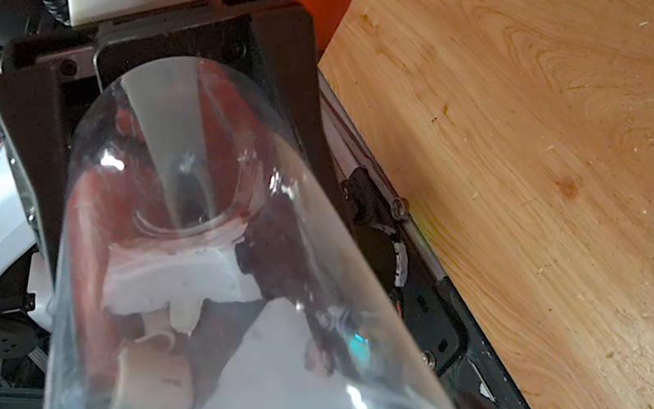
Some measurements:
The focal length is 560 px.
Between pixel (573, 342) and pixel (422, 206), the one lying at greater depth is pixel (422, 206).
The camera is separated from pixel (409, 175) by 55 cm.
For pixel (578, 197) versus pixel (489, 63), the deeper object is pixel (489, 63).
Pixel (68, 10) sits 17 cm from the camera.
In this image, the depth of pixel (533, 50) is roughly 45 cm.
